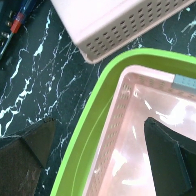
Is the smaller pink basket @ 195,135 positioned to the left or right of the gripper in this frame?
right
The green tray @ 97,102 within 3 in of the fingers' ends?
nope
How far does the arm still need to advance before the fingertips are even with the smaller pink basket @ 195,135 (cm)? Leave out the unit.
5.3
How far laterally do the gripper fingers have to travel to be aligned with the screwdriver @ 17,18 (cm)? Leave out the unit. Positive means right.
-17.1
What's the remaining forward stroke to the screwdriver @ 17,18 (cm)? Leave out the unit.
27.6
